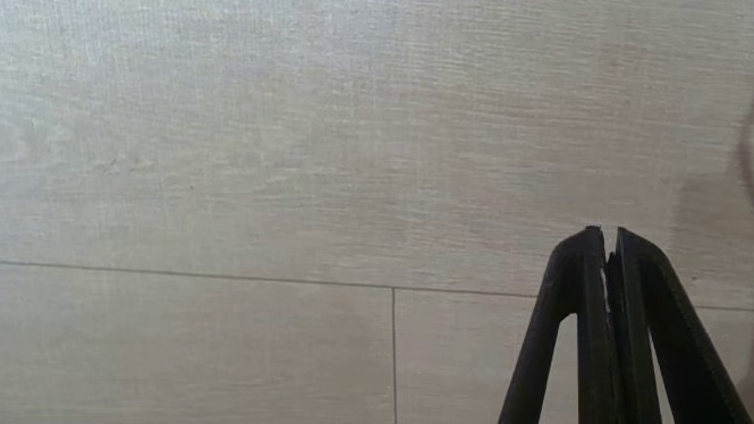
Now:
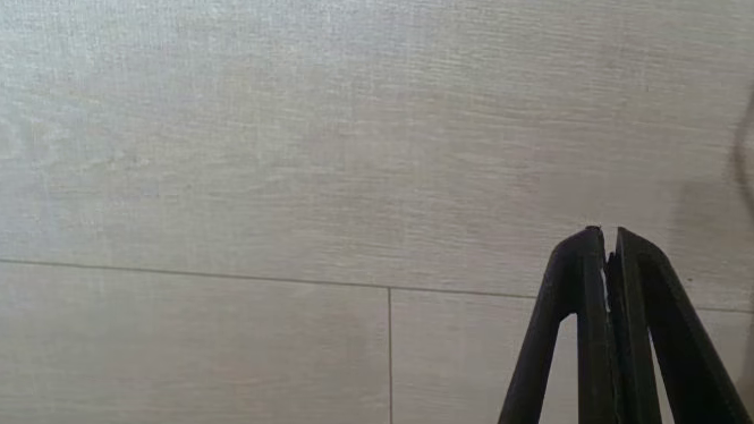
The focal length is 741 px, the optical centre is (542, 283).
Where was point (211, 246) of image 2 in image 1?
[214, 247]
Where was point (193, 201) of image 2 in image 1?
[196, 202]
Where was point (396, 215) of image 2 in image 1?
[399, 215]
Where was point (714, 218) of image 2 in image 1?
[719, 216]
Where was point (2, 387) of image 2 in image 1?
[8, 388]
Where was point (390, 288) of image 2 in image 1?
[394, 288]
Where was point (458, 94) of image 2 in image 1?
[461, 93]
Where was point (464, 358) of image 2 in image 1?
[468, 358]
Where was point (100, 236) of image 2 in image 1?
[103, 237]
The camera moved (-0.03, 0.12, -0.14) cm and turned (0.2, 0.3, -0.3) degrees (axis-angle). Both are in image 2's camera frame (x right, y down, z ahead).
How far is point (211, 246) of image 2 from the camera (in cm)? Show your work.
Same point in image 1: (214, 247)
Lens distortion: small
Without the rotation = (214, 247) rotated by (-0.2, -0.3, 0.3) degrees = (210, 248)
Parallax in y = 248 - 246 = 2 px, too small to triangulate
Estimated depth ≈ 45.8 cm
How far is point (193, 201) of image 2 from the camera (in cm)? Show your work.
Same point in image 1: (196, 202)
Lens distortion: small
Without the rotation = (196, 202) rotated by (-0.2, -0.3, 0.3) degrees = (192, 203)
Parallax in y = 203 - 201 = 2 px, too small to triangulate
Estimated depth ≈ 44.6 cm
